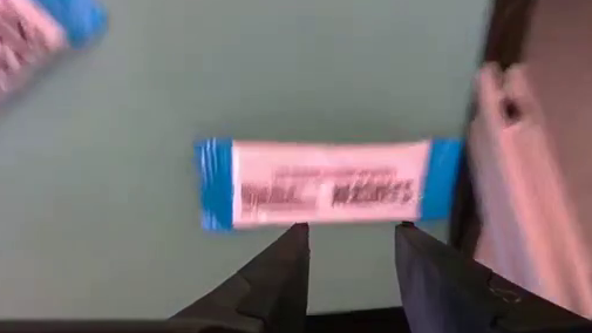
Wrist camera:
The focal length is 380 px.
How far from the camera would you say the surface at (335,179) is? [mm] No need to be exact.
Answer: 146 millimeters
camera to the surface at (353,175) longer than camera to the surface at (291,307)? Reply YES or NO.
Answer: YES
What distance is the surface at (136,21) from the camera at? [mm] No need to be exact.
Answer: 120 millimeters
